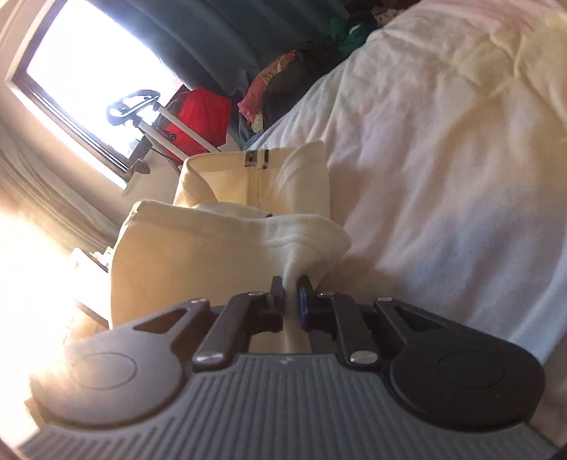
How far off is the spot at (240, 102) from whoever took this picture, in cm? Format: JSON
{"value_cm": 122.4}
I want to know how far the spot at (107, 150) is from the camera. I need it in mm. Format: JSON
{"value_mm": 1492}
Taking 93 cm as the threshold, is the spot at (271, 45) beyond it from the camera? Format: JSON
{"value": true}
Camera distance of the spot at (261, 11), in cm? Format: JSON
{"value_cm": 110.2}
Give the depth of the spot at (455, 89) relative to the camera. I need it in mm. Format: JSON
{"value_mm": 203}
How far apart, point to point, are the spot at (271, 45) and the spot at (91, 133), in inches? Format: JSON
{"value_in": 53.3}
